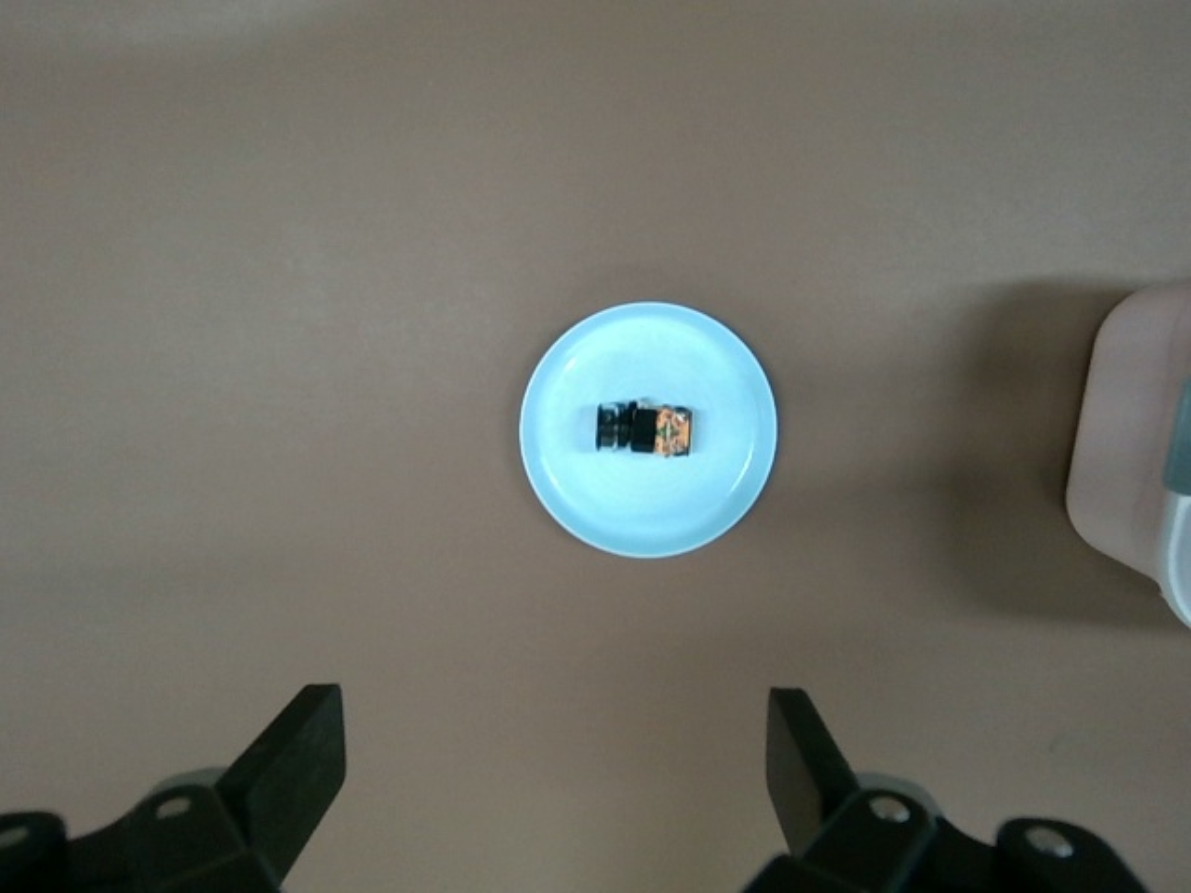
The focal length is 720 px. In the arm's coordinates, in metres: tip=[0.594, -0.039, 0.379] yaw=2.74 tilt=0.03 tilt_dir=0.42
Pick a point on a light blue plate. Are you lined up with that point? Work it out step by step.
Light blue plate: at (629, 503)
Going straight down, the gripper lands at: (599, 481)
Offset right in the picture ≈ 0.023 m
Offset up in the picture ≈ -0.016 m
Picture right, in the arm's axes = (cos(yaw), sin(yaw)) = (cos(2.74), sin(2.74)) = (-0.920, 0.391)
Picture up, in the arm's axes = (-sin(yaw), cos(yaw)) = (-0.391, -0.920)
Move = offset right × picture right + offset up × picture up = 0.023 × (-0.920, 0.391) + (-0.016) × (-0.391, -0.920) = (-0.015, 0.024) m
New position = tip + move = (0.594, -0.039) + (-0.015, 0.024) = (0.579, -0.015) m
Distance to move = √((-0.015)² + 0.024²) = 0.028 m
Lined up (within 0.02 m)? 0.028 ≥ 0.02, so no
